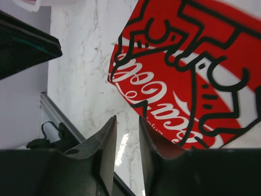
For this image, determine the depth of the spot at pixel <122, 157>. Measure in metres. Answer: about 0.40 m
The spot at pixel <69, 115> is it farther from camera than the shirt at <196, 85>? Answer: yes
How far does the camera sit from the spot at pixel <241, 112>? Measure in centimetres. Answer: about 18 cm
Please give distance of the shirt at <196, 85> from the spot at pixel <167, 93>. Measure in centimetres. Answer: about 4 cm
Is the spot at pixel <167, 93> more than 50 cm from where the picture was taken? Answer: no
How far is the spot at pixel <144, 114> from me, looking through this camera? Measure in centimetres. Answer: about 27 cm
